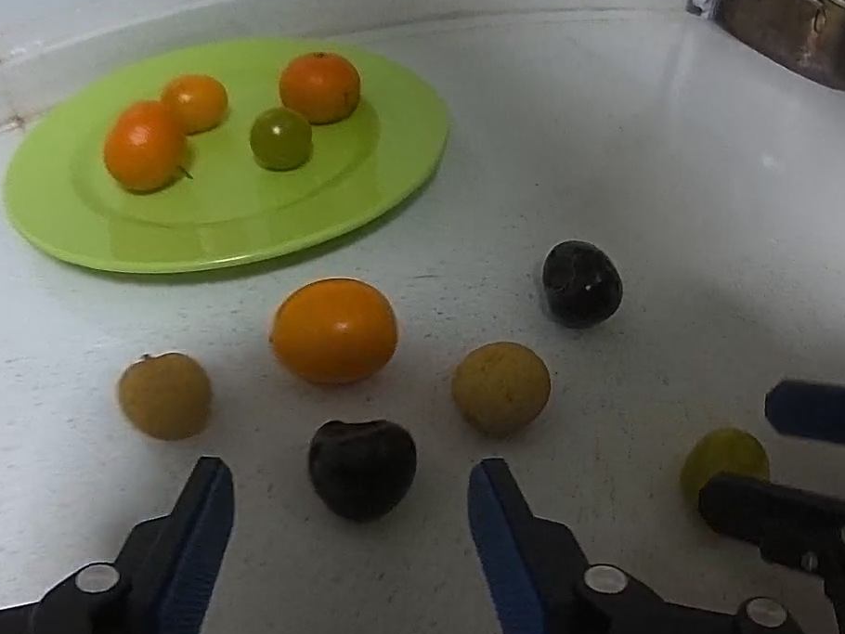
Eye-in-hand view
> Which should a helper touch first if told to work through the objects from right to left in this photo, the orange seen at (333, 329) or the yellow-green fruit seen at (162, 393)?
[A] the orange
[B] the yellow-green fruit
[A] the orange
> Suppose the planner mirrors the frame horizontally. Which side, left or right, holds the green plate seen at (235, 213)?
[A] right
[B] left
[A] right
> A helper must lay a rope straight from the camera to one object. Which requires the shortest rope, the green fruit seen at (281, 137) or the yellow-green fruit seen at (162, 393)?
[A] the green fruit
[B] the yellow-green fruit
[B] the yellow-green fruit
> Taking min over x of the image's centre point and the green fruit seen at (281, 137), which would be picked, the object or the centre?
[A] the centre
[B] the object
[B] the object
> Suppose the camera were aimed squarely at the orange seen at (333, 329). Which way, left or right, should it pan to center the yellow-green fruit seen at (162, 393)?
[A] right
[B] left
[B] left
